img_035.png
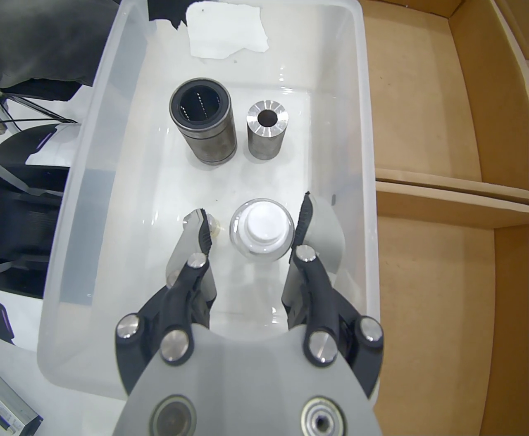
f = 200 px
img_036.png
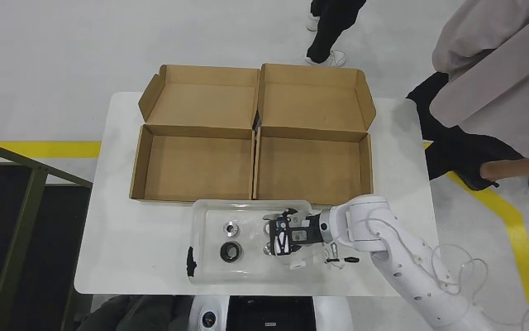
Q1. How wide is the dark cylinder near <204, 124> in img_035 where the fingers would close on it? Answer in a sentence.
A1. That'd be about 47 millimetres.

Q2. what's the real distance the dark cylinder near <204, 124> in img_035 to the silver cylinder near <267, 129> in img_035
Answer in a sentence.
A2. I get 55 millimetres.

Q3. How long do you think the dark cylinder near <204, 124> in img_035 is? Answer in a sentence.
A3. It measures roughly 79 millimetres.

